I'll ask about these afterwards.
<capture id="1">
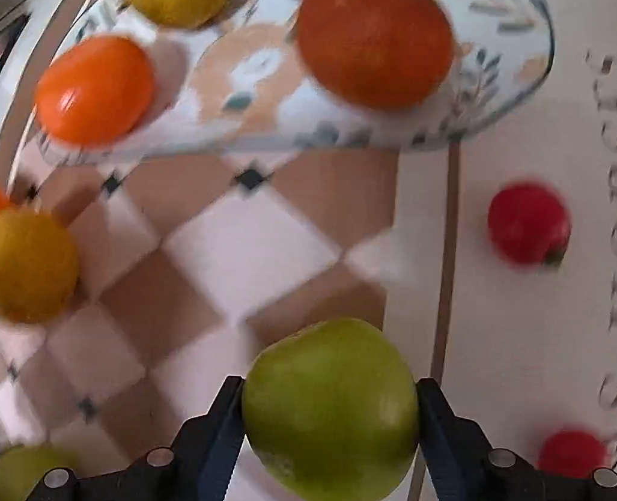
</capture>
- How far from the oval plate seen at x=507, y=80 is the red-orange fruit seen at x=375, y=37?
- 0.060 meters
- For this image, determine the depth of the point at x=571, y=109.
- 0.130 meters
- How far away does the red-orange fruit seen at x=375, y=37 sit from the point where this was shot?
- 0.098 meters
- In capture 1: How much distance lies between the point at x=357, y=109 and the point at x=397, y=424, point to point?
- 0.111 meters
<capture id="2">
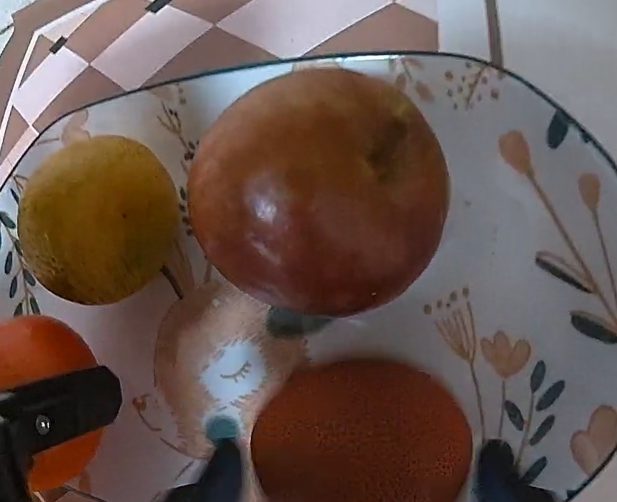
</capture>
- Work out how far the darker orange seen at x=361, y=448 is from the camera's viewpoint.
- 0.088 meters
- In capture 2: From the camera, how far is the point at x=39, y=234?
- 0.119 meters
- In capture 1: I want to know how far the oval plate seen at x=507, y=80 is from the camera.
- 0.118 meters
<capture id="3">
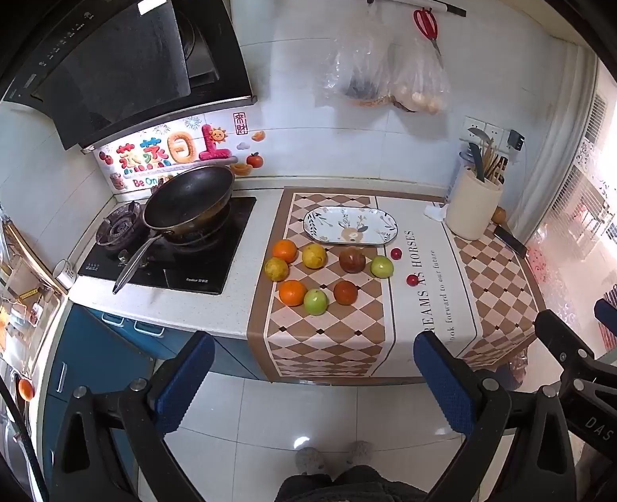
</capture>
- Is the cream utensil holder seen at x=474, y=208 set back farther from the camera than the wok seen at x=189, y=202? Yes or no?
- no
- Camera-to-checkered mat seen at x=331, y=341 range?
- 0.503 meters
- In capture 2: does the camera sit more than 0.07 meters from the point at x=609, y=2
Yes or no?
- yes
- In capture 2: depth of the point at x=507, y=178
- 0.130 meters
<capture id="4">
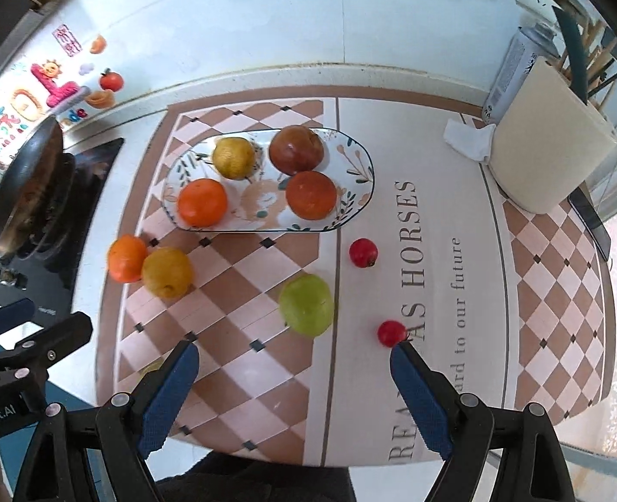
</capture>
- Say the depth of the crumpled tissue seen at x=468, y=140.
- 0.347 meters
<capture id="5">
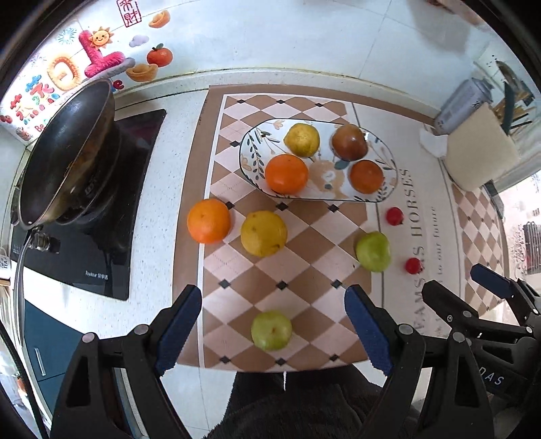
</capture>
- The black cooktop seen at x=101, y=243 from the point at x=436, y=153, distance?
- 0.756 meters
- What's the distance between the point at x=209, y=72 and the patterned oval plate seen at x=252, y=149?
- 0.242 meters
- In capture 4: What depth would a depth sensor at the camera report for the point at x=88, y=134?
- 0.450 meters
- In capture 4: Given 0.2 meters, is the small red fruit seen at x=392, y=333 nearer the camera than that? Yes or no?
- no
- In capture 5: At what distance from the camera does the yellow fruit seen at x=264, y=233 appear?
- 0.255 meters
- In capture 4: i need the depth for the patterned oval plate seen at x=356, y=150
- 0.328 meters
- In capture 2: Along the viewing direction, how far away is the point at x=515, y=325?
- 0.125 meters
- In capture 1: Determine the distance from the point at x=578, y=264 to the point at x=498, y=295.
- 0.039 meters
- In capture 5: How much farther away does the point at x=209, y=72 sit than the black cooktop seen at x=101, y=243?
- 0.057 meters
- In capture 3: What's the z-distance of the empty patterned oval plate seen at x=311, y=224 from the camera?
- 0.726 meters
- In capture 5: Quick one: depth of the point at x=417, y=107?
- 0.391 meters
